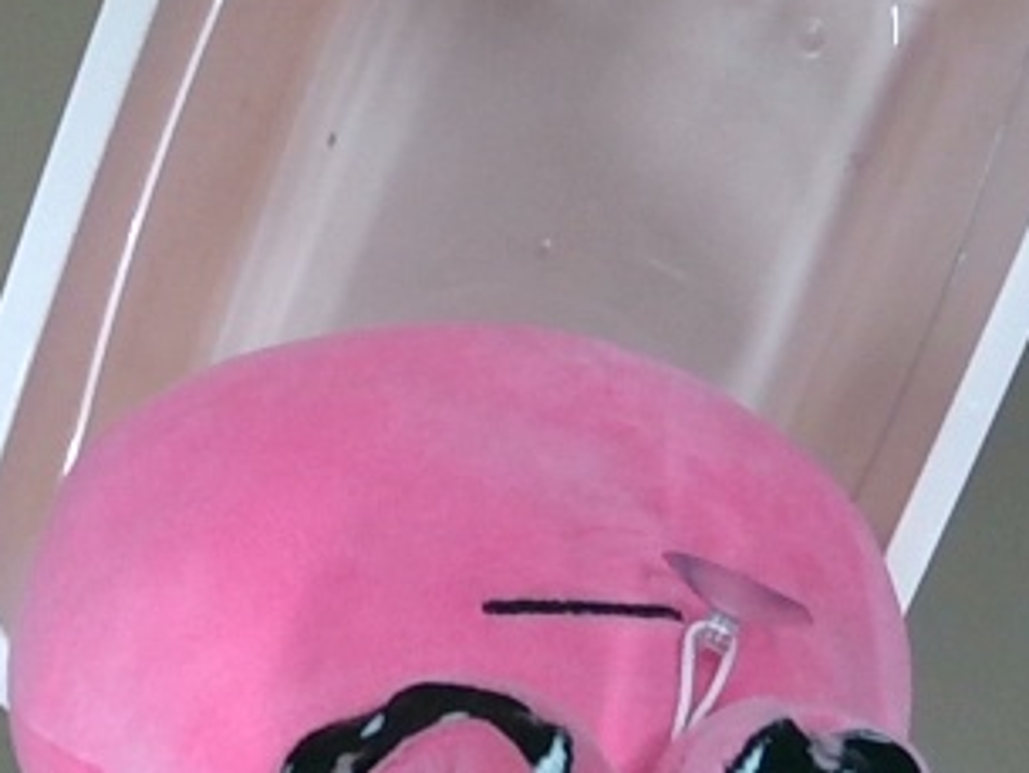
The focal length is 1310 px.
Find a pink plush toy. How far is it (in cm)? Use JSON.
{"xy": [477, 582], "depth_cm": 20.2}
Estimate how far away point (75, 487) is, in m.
0.228
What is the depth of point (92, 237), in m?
0.319
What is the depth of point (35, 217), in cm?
30.7
